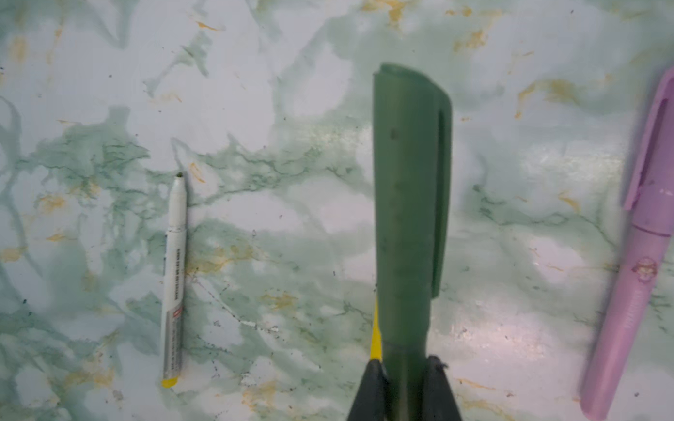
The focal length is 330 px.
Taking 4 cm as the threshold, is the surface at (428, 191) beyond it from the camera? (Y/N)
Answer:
Y
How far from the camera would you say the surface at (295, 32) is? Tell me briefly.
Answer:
The surface at (295, 32) sits about 15.3 cm away.
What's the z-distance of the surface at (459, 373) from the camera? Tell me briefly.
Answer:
The depth is 15.3 cm.
